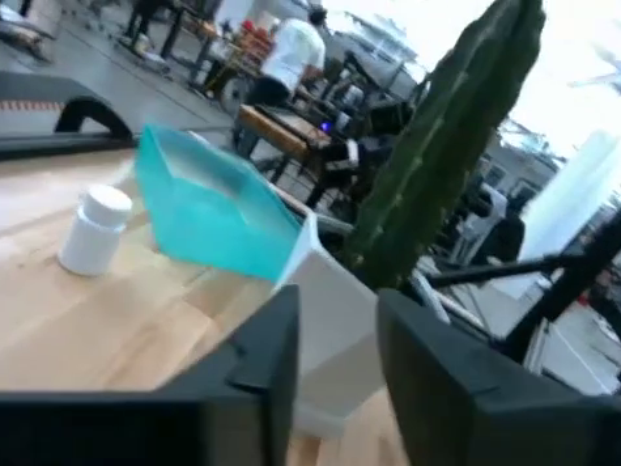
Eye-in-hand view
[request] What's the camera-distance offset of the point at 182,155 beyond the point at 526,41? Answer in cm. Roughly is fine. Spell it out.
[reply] Thirty-eight centimetres.
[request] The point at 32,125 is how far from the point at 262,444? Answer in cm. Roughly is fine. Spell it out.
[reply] Three hundred sixteen centimetres.
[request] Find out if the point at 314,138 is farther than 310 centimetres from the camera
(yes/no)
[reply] No.
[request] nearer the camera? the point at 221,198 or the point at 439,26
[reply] The point at 221,198.
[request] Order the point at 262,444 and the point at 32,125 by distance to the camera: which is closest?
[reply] The point at 262,444.
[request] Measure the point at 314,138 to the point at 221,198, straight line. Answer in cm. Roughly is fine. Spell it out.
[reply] One hundred forty-one centimetres.
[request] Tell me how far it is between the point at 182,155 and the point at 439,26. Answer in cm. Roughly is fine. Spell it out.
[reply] Five hundred fifteen centimetres.
